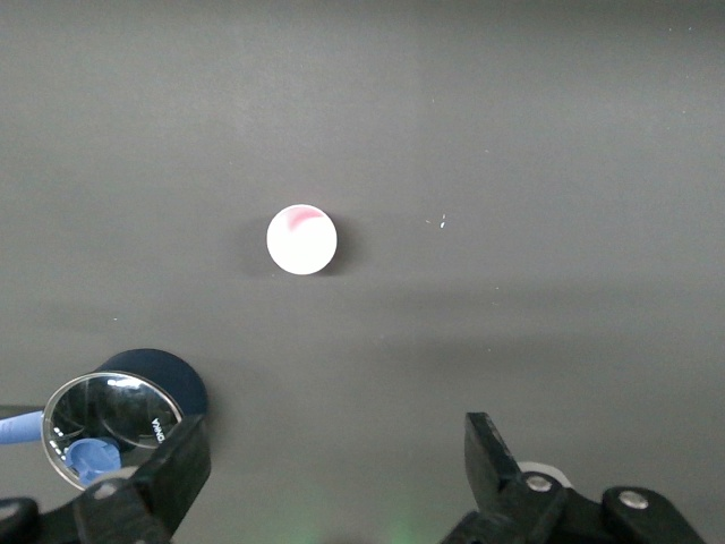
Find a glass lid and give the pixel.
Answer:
[109,413]

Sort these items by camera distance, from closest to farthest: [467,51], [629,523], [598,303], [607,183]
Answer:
1. [629,523]
2. [467,51]
3. [607,183]
4. [598,303]

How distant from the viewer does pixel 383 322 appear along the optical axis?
1.926 ft

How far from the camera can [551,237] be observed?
0.563 meters

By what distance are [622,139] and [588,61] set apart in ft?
0.338

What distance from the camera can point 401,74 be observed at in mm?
518

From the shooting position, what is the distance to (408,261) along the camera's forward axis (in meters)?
0.569

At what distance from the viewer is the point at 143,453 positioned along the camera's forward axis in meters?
0.541

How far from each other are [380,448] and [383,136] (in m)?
0.427

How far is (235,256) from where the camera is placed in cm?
56.5

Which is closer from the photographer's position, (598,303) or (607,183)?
(607,183)

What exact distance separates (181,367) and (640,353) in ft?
2.047

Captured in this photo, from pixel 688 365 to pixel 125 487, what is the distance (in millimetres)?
714

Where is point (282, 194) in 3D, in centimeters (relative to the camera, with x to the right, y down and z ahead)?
(-10.4, -10.3, 54.8)

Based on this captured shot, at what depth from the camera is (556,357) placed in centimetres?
60.1

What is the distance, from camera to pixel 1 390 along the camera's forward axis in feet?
1.970

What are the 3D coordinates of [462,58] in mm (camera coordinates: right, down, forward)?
(114, -258, 515)
